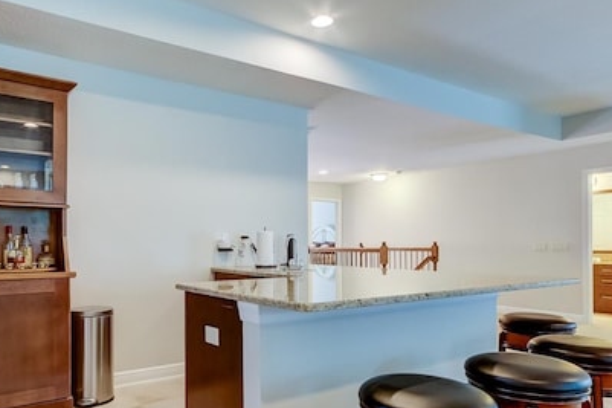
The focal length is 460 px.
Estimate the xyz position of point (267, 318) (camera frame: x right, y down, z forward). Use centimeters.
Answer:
(-16, 46, 178)

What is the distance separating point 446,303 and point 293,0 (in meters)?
2.06

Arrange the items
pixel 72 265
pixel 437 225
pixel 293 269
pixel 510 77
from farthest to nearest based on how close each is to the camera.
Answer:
pixel 437 225 → pixel 510 77 → pixel 293 269 → pixel 72 265

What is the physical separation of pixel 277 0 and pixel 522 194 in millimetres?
5717

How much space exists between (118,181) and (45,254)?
2.63 ft

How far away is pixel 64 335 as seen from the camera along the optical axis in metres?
2.77

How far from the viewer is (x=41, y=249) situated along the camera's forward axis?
10.0ft

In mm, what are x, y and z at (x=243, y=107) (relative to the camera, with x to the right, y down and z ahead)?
(-604, -884, 4288)

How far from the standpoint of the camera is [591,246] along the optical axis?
6657 mm

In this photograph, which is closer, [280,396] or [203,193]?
[280,396]

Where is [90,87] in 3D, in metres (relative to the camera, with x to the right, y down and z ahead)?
(-1.66, -0.89, 3.39)

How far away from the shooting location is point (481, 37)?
380cm

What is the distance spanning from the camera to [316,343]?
1.97 meters

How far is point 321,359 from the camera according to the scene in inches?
78.2

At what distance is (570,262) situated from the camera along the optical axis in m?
6.78

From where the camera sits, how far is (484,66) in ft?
14.5

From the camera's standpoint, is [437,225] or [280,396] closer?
[280,396]

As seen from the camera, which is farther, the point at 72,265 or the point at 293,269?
the point at 293,269

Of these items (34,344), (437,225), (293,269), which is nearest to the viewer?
(34,344)

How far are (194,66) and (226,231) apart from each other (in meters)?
1.48

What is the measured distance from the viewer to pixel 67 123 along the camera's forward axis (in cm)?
320

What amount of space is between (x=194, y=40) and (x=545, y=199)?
5.95m

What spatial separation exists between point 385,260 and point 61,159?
5539 millimetres
